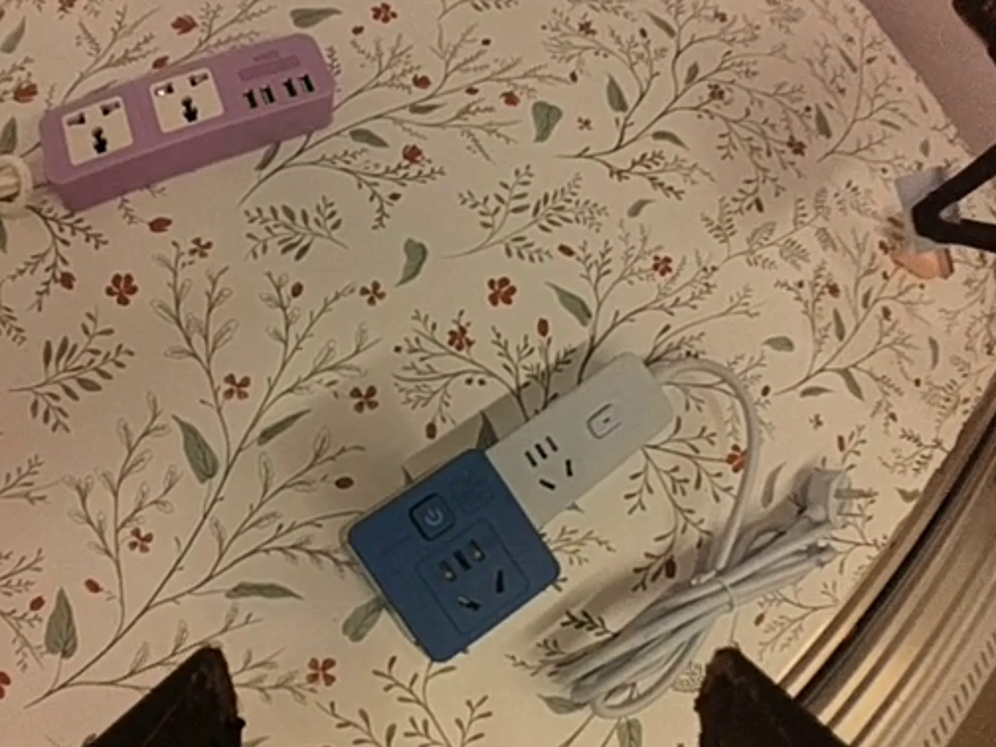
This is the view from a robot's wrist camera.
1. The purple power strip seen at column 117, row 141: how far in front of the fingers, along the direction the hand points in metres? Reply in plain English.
About 0.251 m.
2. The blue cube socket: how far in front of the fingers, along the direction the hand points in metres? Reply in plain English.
About 0.116 m.
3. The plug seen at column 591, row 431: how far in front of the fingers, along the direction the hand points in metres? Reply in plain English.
About 0.208 m.
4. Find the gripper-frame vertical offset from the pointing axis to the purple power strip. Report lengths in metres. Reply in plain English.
The purple power strip is 0.055 m up.
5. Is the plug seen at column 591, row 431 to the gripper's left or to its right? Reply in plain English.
The plug seen at column 591, row 431? right.
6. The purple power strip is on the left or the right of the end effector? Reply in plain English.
I'm going with left.
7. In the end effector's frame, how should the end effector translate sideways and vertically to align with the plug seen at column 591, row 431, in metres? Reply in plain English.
You'd move 0.059 m right and 0.084 m down.
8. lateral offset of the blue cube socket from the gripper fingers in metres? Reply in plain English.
It's 0.004 m left.
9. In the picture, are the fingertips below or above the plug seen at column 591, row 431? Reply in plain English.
In the picture, the fingertips are below the plug seen at column 591, row 431.
